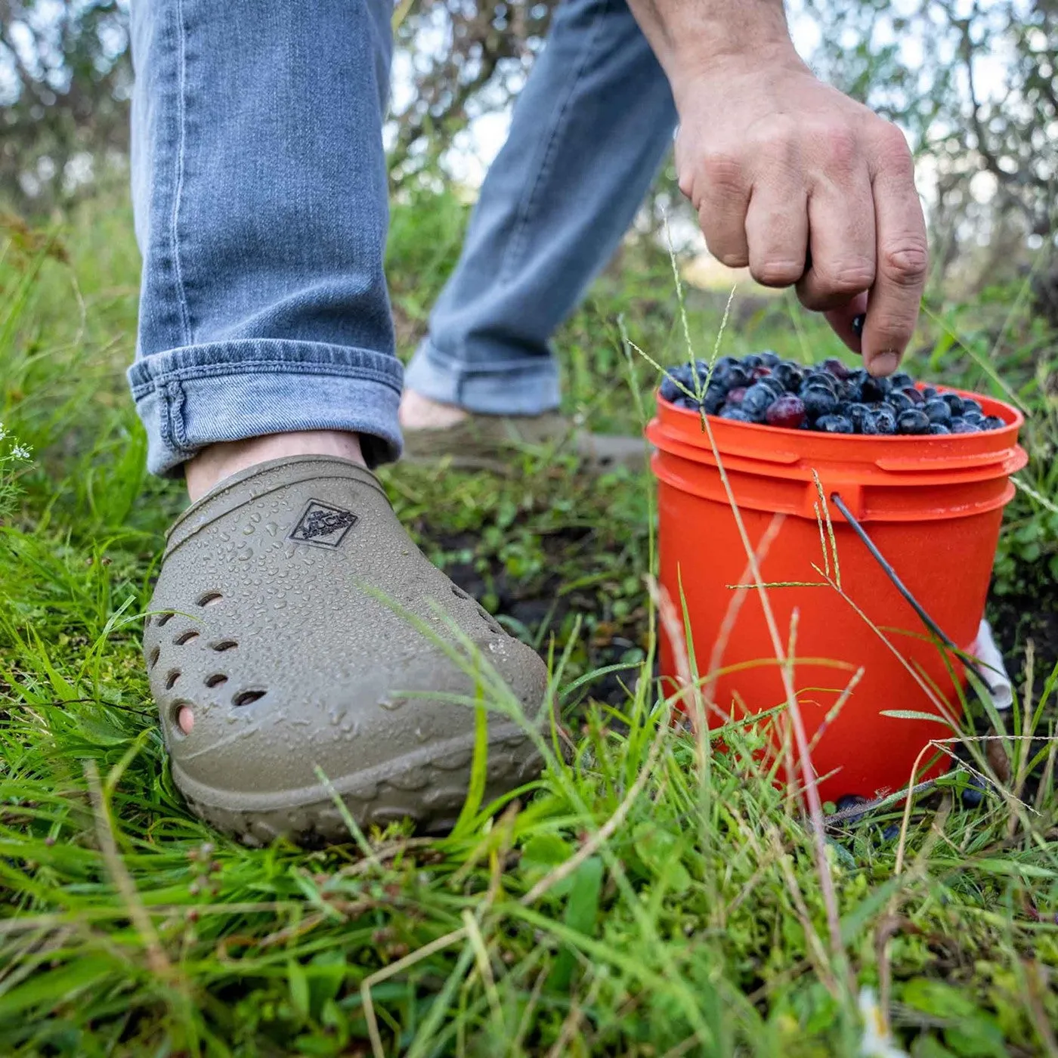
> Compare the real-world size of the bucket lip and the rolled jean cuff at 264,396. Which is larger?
The bucket lip
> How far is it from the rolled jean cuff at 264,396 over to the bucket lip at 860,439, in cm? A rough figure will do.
~28cm
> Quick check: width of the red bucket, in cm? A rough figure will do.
~21cm
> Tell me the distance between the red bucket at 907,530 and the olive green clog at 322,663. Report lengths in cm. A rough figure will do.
~30cm
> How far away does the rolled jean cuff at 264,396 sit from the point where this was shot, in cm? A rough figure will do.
~64cm
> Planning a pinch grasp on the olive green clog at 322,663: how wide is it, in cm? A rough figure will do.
~14cm
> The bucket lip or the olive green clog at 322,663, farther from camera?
The bucket lip
